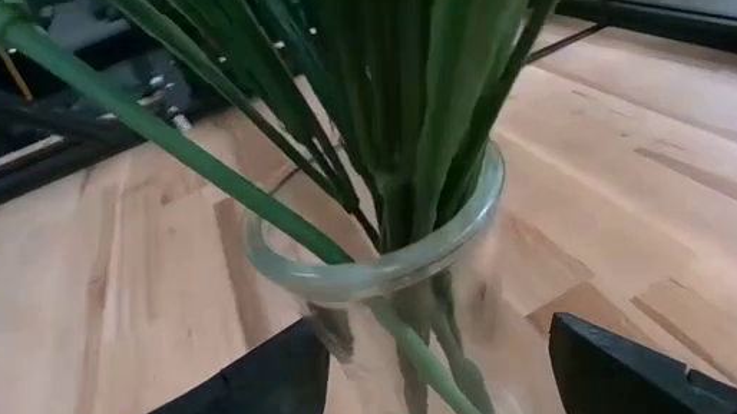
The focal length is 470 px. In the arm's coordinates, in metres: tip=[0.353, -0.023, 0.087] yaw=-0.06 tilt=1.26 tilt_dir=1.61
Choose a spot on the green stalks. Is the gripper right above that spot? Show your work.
Green stalks: pixel (409, 149)
Spot straight below the gripper: (448, 328)
Error right in the image ≈ 0.005 m (as if seen from straight overhead; perspective puts the point's pixel left of the landing spot)
Error up in the image ≈ -0.003 m
Image right, in the arm's axes = (cos(yaw), sin(yaw)) = (cos(-0.06), sin(-0.06)) = (0.998, -0.060)
Image up, in the arm's axes = (-sin(yaw), cos(yaw)) = (0.060, 0.998)
Move = error right × image right + error up × image up = 0.005 × (0.998, -0.060) + (-0.003) × (0.060, 0.998) = (0.005, -0.003) m
Goal = tip + move = (0.353, -0.023) + (0.005, -0.003) = (0.358, -0.026) m
Length of the move = √(0.005² + (-0.003)²) = 0.006 m
Lined up (within 0.02 m)? 0.006 < 0.02, so yes
